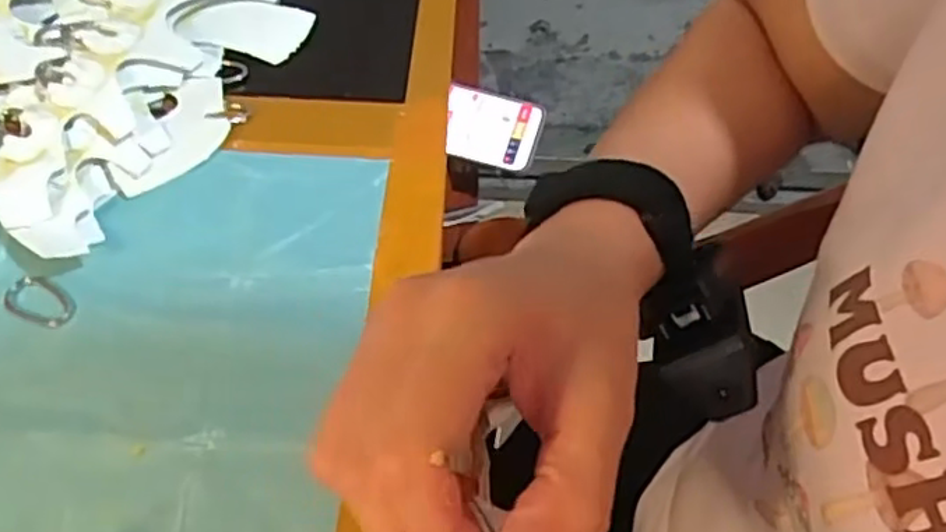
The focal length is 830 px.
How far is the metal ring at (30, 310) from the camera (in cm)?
37.5
